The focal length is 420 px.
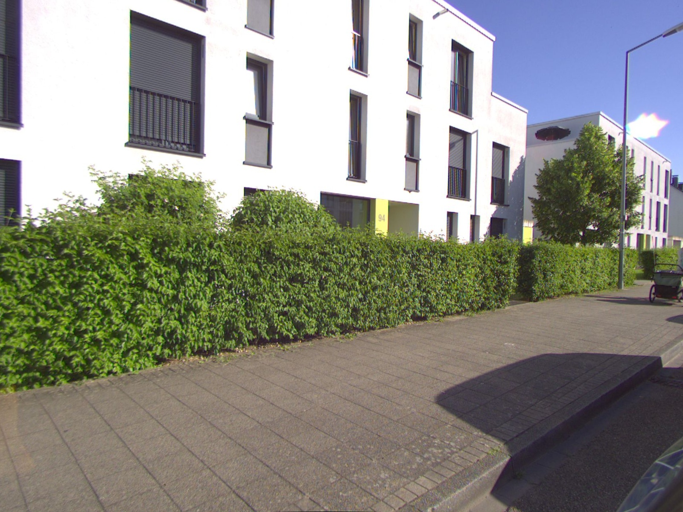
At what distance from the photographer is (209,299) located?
4916 millimetres

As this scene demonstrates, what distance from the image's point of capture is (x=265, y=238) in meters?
5.34

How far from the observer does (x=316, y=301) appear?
600 centimetres

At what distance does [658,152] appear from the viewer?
33808 millimetres

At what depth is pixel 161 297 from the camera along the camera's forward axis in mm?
4530

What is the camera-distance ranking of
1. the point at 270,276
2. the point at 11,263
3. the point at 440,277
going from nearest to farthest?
the point at 11,263, the point at 270,276, the point at 440,277

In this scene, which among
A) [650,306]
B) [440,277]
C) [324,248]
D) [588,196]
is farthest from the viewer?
[588,196]

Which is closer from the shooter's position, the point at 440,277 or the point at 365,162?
the point at 440,277

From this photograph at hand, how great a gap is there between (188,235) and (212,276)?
552mm

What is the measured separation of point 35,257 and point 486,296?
27.0ft

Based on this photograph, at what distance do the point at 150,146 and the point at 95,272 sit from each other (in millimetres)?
4482

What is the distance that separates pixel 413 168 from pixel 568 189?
757cm

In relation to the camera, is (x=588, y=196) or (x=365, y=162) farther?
(x=588, y=196)

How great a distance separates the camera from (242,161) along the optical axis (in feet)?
29.8

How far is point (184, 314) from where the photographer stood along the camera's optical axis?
467 cm

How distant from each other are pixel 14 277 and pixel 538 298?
1153cm

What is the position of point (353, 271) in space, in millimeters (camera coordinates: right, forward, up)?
(172, 6332, -220)

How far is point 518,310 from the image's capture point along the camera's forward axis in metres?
9.22

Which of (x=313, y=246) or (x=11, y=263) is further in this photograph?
(x=313, y=246)

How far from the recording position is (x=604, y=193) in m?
16.9

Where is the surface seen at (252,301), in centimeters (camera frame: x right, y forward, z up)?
(-111, 527, -55)

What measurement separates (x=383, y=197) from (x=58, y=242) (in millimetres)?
9383

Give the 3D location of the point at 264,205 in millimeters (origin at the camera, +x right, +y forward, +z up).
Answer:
(-1219, 6684, 763)
